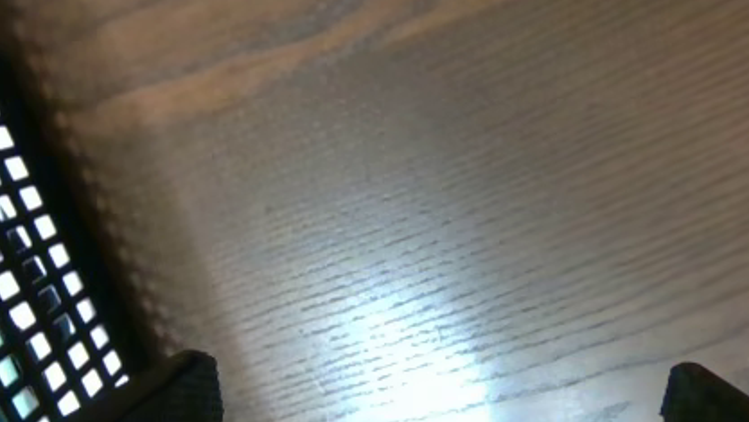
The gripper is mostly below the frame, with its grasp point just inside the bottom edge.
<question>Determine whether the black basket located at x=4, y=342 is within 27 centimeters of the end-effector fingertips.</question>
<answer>Yep.</answer>
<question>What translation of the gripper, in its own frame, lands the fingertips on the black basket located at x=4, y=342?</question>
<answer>14.1 centimeters left, 5.2 centimeters down, 7.7 centimeters forward.</answer>
